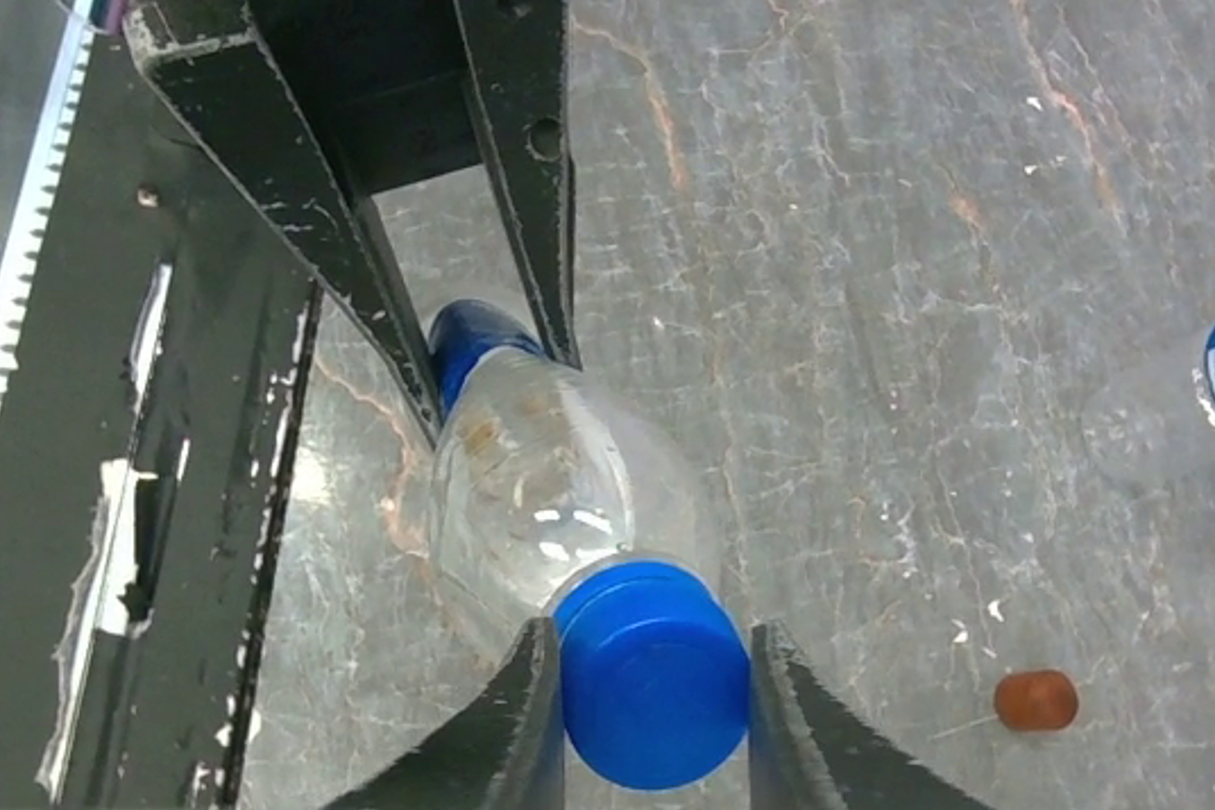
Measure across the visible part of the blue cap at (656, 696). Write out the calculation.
Physical size ≈ 3.4 cm
Edge pixels: (643, 562), (666, 788)
Apparent size = √((666 - 643)² + (788 - 562)²) = 227 px
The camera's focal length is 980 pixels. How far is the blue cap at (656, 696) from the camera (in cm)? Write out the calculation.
Depth = focal length × physical size / apparent size = 980 × 3.4 / 227 = 14.7 cm
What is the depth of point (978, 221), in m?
0.557
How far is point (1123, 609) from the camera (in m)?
0.524
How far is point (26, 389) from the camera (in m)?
0.412
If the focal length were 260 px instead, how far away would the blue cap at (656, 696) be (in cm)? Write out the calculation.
Depth = focal length × physical size / apparent size = 260 × 3.4 / 227 = 3.9 cm
